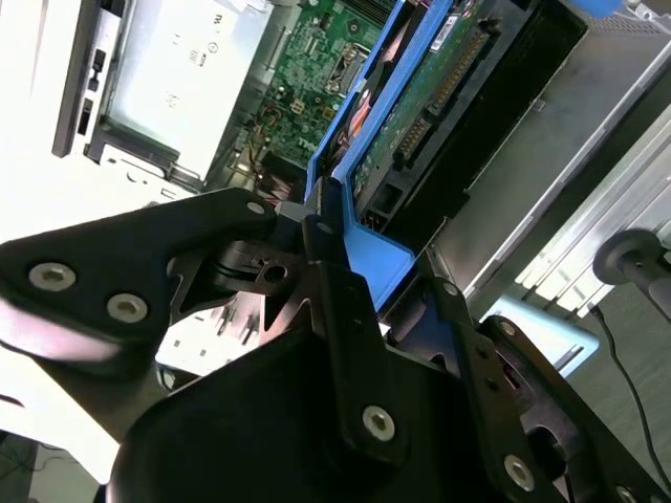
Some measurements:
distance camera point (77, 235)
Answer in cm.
7.6
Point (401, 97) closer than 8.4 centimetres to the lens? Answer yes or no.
No.
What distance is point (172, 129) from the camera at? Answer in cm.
29.3
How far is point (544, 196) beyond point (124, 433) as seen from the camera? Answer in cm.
25.0
